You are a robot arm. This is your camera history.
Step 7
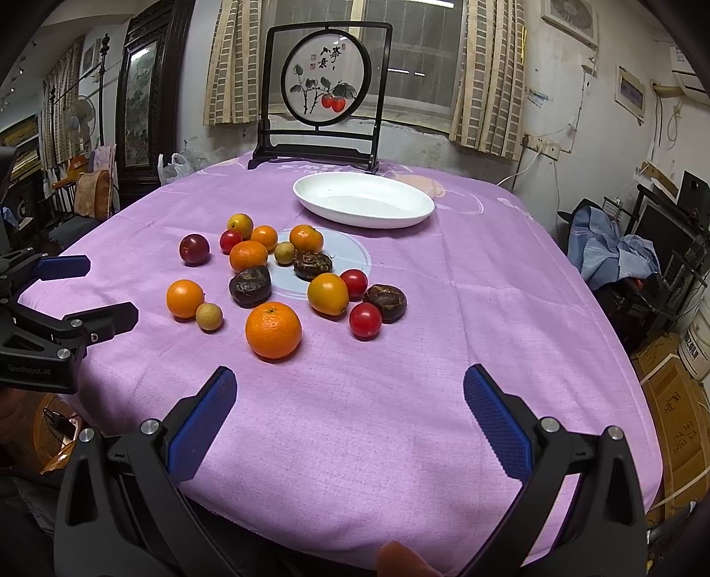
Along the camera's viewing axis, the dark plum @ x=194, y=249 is 28.2 cm out.
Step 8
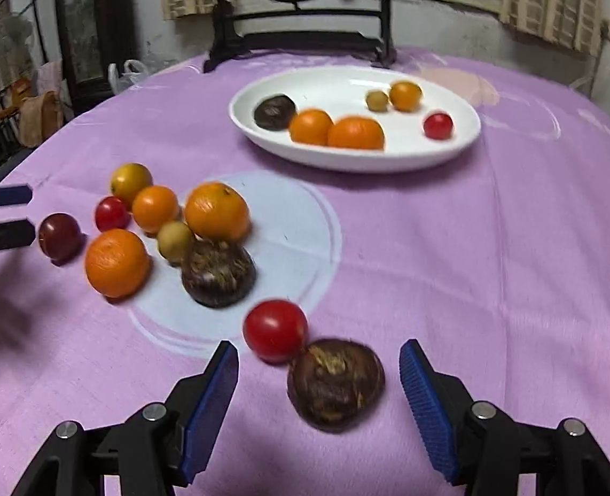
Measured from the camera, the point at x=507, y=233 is 19.8 cm away.
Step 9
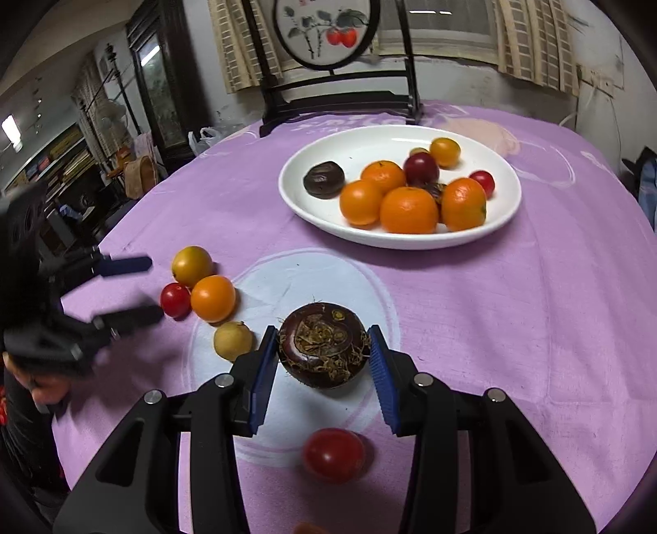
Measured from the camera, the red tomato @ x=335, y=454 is 8.7 cm away.
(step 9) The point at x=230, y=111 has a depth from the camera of 127.0 cm.
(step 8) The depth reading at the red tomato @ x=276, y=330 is 13.9 cm.
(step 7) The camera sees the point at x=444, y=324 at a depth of 25.0 cm.
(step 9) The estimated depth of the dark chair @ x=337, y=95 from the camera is 45.4 cm.
